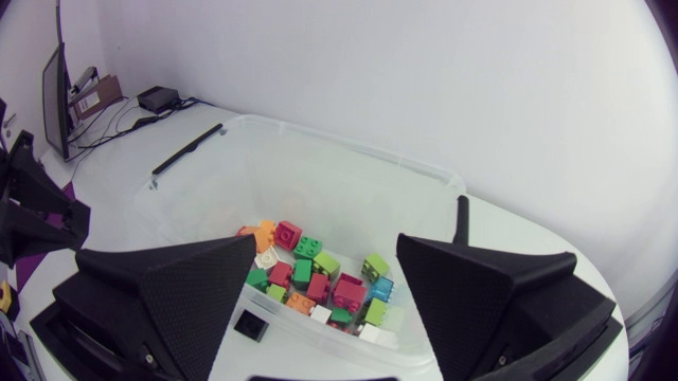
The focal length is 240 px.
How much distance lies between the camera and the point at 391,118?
18.74 inches

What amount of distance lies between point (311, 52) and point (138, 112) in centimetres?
81.8

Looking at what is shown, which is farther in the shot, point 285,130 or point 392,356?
point 285,130

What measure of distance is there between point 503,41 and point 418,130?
25.2 centimetres

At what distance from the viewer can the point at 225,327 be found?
0.225ft

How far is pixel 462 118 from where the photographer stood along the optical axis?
1.299ft

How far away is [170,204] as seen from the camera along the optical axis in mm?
217

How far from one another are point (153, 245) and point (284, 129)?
30.9 cm

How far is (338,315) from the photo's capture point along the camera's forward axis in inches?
9.53

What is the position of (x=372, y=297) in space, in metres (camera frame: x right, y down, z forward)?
(0.052, 0.145, 0.264)

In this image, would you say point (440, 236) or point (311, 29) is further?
point (311, 29)

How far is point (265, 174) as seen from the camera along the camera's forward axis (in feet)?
1.091

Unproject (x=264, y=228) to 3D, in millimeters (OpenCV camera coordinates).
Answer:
(-94, 72, 333)

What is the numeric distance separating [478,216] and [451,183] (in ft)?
0.878

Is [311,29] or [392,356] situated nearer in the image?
[392,356]

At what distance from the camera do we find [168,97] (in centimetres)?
73.6

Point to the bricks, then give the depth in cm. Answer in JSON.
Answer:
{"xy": [317, 277], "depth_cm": 27.9}

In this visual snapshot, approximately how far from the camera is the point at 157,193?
0.199 meters
